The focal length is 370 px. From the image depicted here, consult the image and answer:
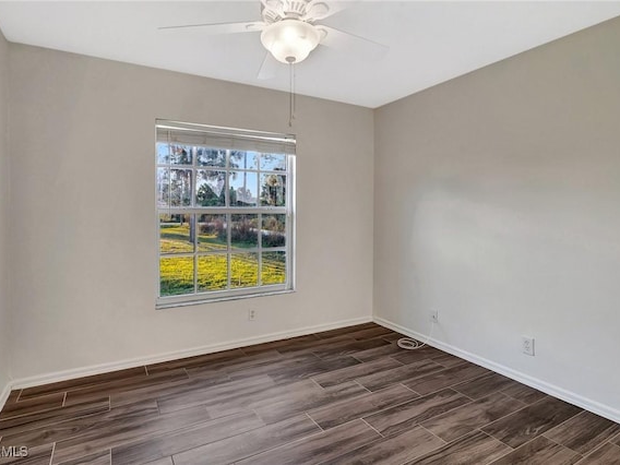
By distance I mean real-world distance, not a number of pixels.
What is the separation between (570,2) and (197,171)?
2861 mm

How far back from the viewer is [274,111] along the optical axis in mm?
3548

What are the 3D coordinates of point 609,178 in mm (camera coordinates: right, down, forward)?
(1845, -333, 2323)

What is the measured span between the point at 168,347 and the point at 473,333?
2.59 meters

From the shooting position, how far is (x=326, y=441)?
2057mm

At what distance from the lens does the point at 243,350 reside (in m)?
3.36

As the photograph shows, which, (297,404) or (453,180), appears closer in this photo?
(297,404)

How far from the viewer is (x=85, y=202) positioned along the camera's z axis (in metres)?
2.76

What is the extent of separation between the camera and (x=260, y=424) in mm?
2223

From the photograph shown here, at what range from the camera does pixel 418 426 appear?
222 centimetres

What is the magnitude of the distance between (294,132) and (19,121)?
2193 millimetres

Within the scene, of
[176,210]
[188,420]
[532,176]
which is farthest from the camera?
[176,210]

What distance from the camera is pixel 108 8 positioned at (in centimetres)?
211

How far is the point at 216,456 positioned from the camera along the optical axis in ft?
6.27

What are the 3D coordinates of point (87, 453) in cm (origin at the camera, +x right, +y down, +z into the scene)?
(-116, 115, 190)

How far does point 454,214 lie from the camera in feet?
10.9

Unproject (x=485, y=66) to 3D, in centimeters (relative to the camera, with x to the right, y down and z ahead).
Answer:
(139, -133, 298)

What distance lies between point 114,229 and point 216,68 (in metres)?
1.53

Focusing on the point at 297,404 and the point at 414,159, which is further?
the point at 414,159

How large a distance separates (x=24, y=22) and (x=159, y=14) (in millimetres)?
873

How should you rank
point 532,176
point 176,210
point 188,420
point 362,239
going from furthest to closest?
point 362,239 > point 176,210 > point 532,176 > point 188,420

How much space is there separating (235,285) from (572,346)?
106 inches

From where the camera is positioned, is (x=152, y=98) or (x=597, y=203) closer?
(x=597, y=203)
